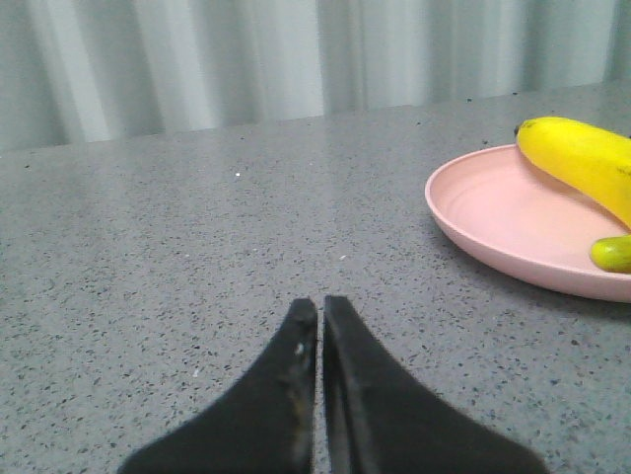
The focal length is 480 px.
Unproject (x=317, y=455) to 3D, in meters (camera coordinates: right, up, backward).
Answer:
(0.001, -0.090, -0.185)

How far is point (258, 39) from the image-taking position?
648 mm

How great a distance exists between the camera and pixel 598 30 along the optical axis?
2.182 ft

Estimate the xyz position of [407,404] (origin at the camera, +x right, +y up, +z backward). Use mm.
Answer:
(13, -26, -68)

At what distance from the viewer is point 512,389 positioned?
0.661ft

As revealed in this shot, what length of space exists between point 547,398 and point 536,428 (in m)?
0.017

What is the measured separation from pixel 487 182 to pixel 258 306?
0.208 metres

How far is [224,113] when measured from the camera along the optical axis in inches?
26.72

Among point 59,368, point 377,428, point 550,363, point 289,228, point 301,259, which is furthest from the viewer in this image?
point 289,228

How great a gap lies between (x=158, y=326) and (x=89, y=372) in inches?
1.58

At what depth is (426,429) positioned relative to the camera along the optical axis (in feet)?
0.198

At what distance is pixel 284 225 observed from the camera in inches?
14.34

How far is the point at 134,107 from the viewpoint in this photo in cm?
66.3

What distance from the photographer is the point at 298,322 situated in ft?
0.319

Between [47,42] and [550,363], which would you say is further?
[47,42]

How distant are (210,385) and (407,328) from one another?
9.8cm

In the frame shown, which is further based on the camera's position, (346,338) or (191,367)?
(191,367)

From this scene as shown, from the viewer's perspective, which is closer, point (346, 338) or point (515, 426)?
point (346, 338)

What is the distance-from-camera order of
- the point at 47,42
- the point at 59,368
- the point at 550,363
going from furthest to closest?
1. the point at 47,42
2. the point at 59,368
3. the point at 550,363

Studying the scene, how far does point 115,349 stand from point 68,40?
50.1 centimetres

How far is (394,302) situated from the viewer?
0.861ft

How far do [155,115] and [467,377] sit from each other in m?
0.584

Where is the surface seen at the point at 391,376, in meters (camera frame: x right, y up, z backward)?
(0.012, -0.025, -0.077)
